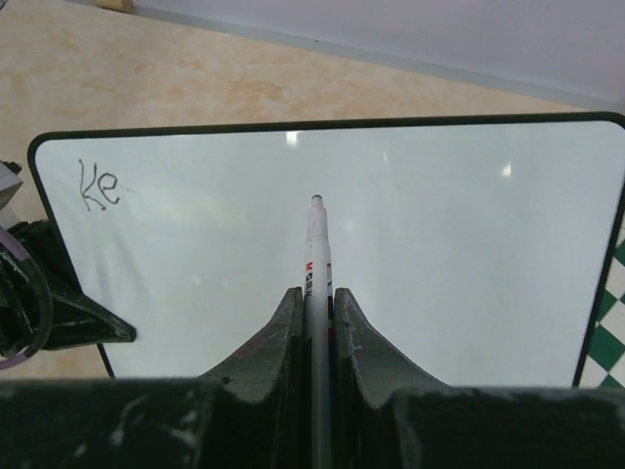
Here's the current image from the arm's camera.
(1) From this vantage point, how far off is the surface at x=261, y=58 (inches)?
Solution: 24.0 inches
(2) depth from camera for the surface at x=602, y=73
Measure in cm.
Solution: 51.3 centimeters
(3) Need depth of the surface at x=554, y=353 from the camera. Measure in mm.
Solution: 328 millimeters
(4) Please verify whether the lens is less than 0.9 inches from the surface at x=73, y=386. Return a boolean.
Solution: False
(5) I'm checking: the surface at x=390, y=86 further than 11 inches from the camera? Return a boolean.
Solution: True
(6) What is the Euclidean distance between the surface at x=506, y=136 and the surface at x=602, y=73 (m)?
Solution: 0.360 meters
